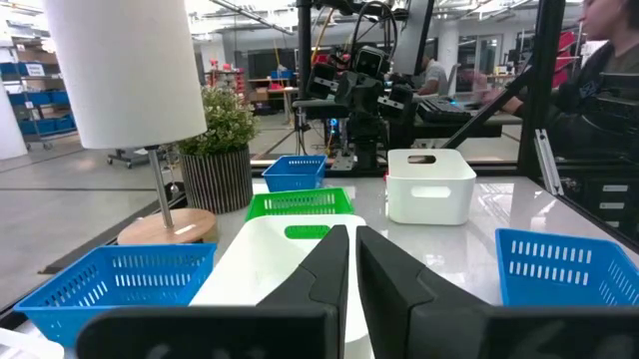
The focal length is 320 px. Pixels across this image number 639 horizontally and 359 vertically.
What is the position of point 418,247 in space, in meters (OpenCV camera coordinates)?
(0.145, 0.098, 0.486)

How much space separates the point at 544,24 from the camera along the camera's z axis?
2.019ft

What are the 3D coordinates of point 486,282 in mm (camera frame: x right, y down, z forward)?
(203, 124, 397)

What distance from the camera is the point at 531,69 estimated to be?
652 millimetres

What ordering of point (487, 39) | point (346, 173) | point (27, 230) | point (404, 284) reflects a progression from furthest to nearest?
point (487, 39), point (27, 230), point (346, 173), point (404, 284)

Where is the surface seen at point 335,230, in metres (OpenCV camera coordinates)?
(0.004, 0.015, 0.100)

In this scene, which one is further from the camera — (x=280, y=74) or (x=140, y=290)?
(x=280, y=74)

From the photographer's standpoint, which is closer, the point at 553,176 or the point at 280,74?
the point at 553,176

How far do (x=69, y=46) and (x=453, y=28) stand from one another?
3825 mm

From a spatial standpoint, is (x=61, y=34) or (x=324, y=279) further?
(x=61, y=34)

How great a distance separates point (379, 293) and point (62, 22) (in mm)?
447

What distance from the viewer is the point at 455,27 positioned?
11.281 ft

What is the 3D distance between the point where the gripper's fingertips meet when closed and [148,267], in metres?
0.38

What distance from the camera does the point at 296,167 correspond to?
2.538 feet

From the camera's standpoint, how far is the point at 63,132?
165.52 inches

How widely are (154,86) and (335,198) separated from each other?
0.974ft

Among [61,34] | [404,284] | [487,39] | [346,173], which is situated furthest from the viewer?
[487,39]

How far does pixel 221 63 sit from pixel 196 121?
3.96 metres

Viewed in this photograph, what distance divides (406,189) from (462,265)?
6.03 inches

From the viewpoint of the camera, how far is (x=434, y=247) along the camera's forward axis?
0.48 meters

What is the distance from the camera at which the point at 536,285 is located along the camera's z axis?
14.55 inches

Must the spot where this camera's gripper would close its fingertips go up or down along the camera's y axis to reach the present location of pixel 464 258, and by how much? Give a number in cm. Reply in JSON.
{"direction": "down", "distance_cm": 8.8}

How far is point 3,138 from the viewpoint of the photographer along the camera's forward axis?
143.36 inches

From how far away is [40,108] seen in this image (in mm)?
3946

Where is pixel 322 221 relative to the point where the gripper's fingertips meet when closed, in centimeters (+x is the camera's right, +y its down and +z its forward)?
(-0.9, 2.7, 26.6)

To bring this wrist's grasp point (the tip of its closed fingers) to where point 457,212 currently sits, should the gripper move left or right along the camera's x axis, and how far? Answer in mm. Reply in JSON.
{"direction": "right", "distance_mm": 216}

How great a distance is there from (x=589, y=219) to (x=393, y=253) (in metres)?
0.64
